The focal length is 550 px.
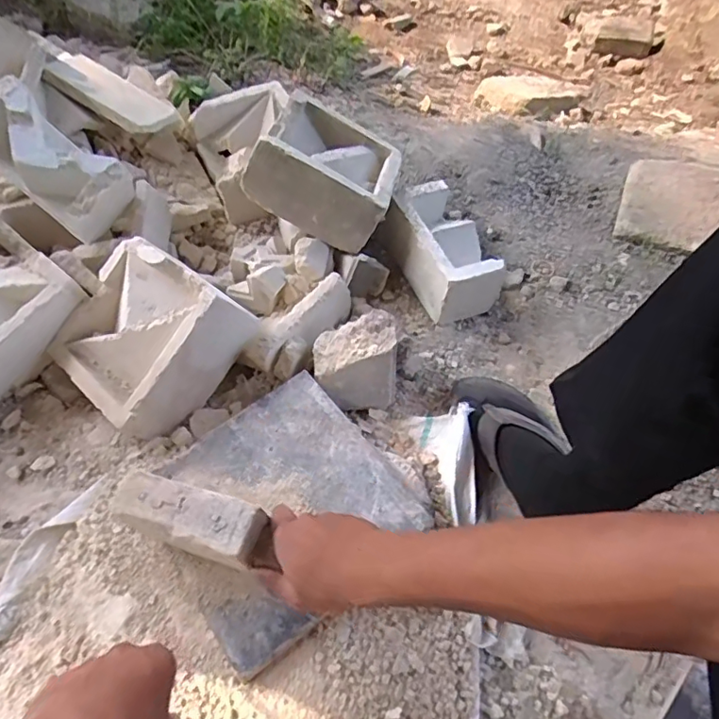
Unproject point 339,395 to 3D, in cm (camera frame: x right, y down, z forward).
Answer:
(-2.6, 4.7, 70.9)

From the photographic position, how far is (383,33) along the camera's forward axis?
1722 millimetres

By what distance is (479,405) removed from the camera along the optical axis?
714 millimetres

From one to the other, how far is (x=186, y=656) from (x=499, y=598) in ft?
1.12

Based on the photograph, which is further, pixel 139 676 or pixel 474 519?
pixel 474 519

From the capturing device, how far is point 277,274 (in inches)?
31.08

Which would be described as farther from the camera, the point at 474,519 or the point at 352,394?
the point at 352,394

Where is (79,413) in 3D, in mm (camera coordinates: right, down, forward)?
(-369, 72, 725)

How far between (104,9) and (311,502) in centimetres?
122.1

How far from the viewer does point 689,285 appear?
38.6 cm

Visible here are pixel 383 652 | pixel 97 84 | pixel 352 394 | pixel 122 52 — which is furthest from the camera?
pixel 122 52

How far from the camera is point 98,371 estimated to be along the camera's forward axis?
0.72 meters

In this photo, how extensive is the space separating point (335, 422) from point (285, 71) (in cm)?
86.4

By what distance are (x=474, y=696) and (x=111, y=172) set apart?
770 mm

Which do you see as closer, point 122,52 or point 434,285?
point 434,285

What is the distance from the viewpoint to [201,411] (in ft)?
2.32

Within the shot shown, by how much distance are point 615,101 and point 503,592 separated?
1565 mm

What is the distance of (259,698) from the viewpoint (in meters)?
0.51

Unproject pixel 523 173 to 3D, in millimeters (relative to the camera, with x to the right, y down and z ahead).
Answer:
(311, -354, 1044)

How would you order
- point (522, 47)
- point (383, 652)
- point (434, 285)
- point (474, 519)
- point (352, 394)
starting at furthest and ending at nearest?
1. point (522, 47)
2. point (434, 285)
3. point (352, 394)
4. point (474, 519)
5. point (383, 652)

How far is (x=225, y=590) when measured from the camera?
22.05 inches

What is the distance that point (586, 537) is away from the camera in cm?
31.5

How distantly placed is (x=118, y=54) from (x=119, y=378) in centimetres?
86.2
